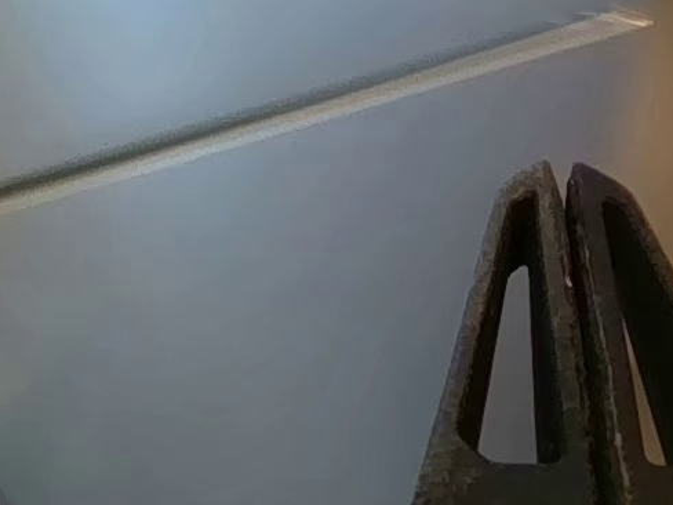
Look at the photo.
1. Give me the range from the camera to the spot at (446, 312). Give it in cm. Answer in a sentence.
The depth of the spot at (446, 312) is 87.1 centimeters.
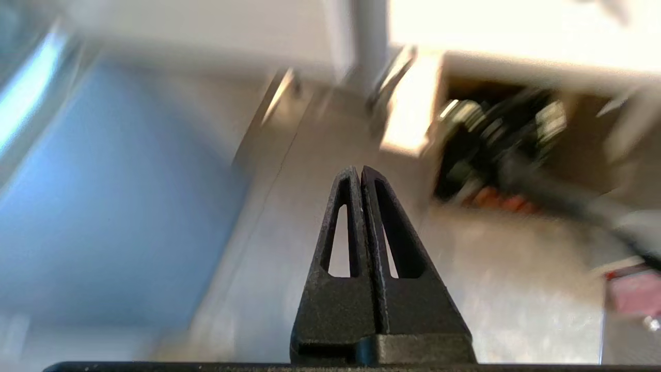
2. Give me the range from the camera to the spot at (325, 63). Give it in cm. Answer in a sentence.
The depth of the spot at (325, 63) is 43.6 centimeters.
